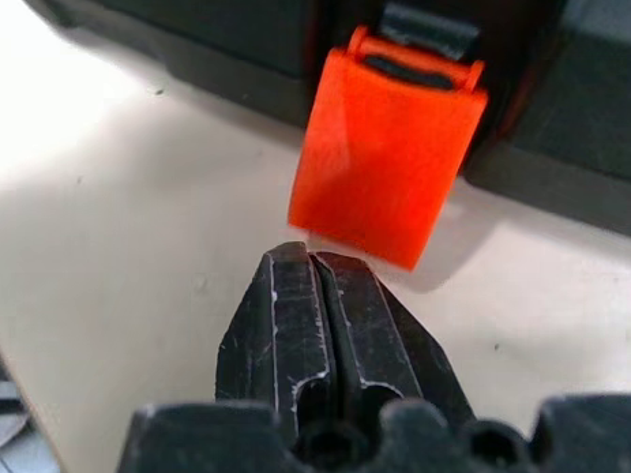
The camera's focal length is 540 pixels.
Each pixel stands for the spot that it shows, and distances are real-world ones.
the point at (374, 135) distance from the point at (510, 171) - 0.029 m
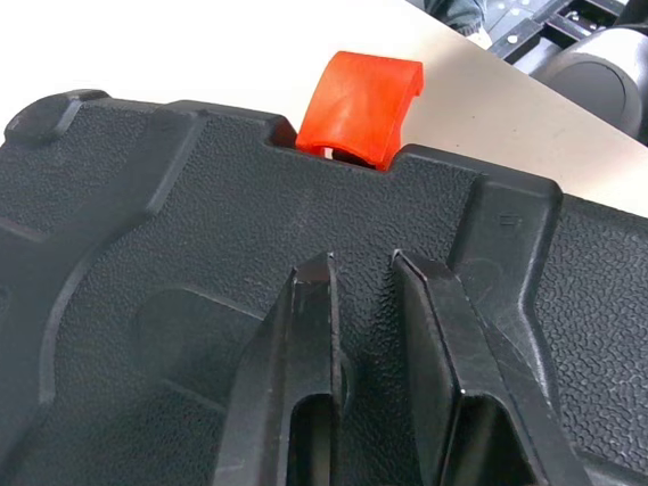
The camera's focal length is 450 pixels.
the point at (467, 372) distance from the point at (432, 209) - 0.053 m
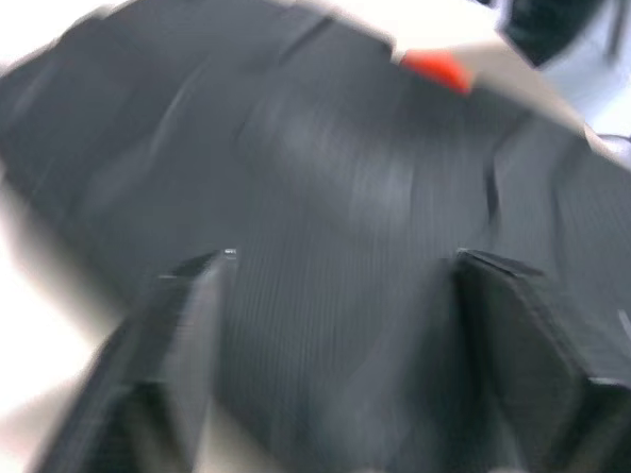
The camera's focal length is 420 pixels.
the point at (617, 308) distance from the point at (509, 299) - 0.048 m
